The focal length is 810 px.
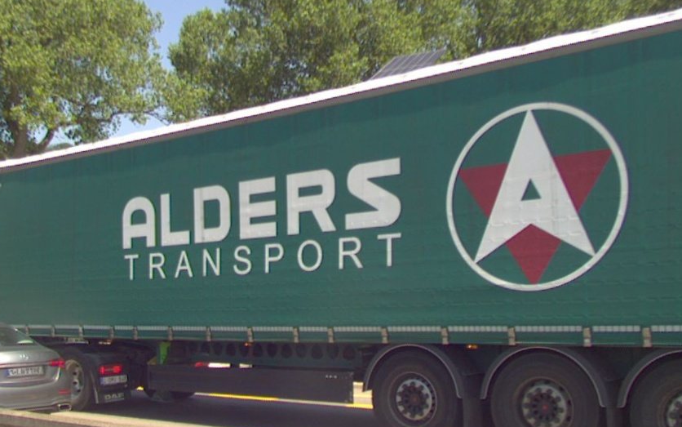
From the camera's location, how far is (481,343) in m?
7.97

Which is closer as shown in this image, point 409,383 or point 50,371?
point 50,371

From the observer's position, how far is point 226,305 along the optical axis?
10.2m

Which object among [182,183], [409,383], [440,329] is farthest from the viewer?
[409,383]

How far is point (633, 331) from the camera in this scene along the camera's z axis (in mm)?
7562

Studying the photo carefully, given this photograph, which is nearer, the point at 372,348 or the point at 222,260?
the point at 372,348

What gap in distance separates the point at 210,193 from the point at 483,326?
4007 millimetres

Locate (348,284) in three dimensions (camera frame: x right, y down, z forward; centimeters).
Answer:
(8, 78, 923)

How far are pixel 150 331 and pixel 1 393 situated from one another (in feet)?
9.57

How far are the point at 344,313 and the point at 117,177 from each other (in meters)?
4.23

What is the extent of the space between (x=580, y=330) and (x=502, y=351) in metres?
0.97

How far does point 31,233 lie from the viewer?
41.0ft

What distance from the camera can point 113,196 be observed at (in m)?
11.5

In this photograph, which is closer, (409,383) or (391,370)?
(391,370)

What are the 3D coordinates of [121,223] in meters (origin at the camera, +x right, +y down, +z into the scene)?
(-3.12, 0.12, 11.37)

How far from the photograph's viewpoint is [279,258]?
9.73 metres

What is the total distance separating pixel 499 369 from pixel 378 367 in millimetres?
1546

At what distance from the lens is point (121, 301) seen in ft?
37.0

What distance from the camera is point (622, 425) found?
7.54m

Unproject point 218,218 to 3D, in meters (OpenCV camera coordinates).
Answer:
(-1.57, 0.05, 10.32)

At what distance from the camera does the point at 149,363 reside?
12.2 m

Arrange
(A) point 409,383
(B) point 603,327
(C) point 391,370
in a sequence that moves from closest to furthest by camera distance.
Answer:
(B) point 603,327 → (C) point 391,370 → (A) point 409,383

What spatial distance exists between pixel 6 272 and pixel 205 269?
14.8 ft
